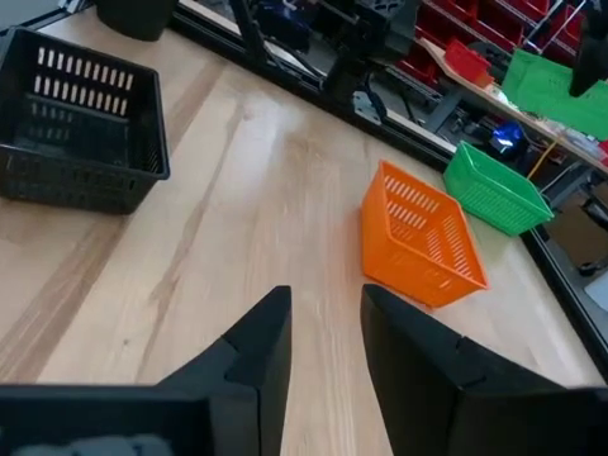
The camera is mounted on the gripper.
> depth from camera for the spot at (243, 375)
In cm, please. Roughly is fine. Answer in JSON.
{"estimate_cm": 6}
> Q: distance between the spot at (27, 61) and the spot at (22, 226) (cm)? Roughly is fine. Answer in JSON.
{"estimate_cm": 16}
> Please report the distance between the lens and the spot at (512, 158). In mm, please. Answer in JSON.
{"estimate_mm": 3799}
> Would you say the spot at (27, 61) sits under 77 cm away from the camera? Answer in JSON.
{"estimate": true}
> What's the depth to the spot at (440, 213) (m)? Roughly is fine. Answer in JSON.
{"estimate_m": 0.49}
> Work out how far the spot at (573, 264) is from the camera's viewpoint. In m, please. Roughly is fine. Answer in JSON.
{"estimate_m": 3.30}
